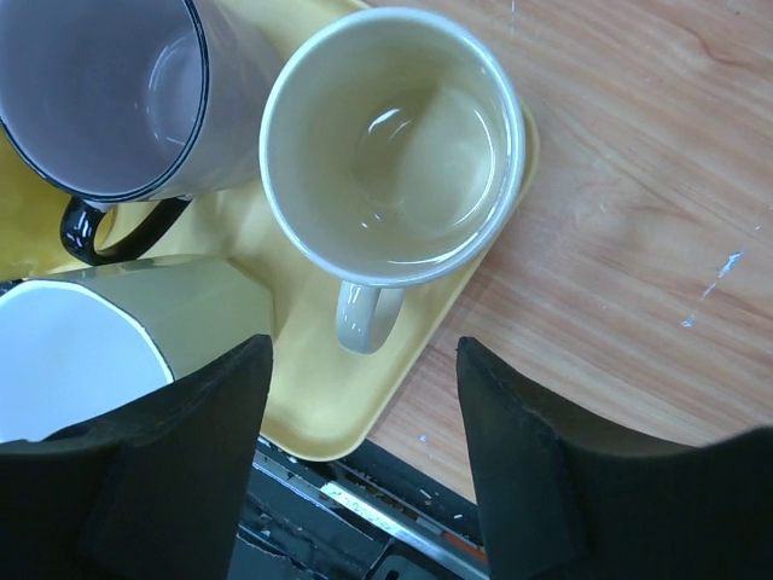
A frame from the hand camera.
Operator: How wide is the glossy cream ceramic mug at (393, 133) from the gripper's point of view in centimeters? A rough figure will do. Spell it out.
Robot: eight centimetres
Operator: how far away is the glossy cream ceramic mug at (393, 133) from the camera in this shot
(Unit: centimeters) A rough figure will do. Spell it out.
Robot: twenty-three centimetres
